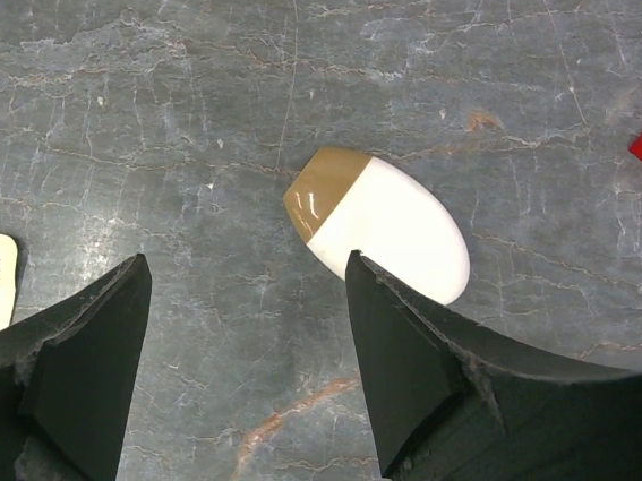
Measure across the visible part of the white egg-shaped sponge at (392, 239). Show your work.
True span ≈ 9.9 cm
Edge pixels: (301, 171), (461, 291)
Apparent span = √((461 − 301)² + (291 − 171)²) = 200 px
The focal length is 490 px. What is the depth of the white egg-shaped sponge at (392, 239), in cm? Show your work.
Depth = focal length × true span ÷ apparent span = 490 × 9.9 ÷ 200 = 24.3 cm
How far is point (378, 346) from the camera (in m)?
0.112
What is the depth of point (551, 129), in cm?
26.5
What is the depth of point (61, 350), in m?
0.081
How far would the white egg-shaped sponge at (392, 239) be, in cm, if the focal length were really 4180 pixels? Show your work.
Depth = focal length × true span ÷ apparent span = 4180 × 9.9 ÷ 200 = 206.9 cm
